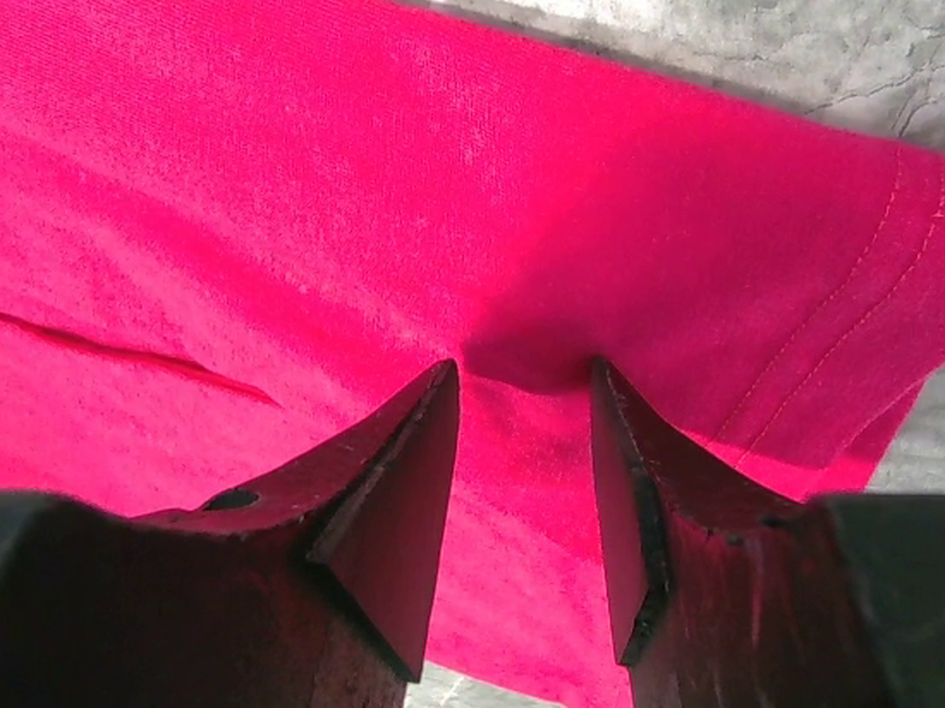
**What is the fingertip distance to the red cloth at (279, 191)?**
2.5 inches

